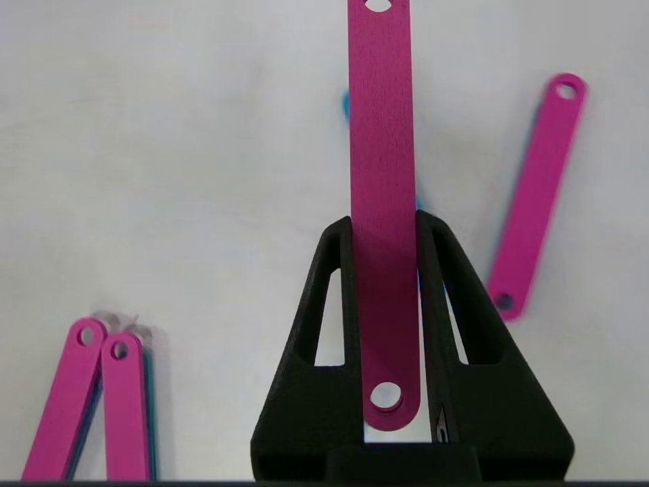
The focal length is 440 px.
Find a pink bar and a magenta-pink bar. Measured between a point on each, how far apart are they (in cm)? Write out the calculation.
Pink bar: pixel (531, 210), depth ≈ 21.2 cm
Magenta-pink bar: pixel (77, 376), depth ≈ 21.7 cm
Difference in the image plane ≈ 23.7 cm
Depth difference = 21.7 − 21.2 = 0.5 cm
Distance = √(difference in the image plane² + depth difference²) = √(23.7² + 0.5²) = 23.7 cm
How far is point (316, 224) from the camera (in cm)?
23.2
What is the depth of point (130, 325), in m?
0.231
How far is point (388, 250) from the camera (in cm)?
12.8
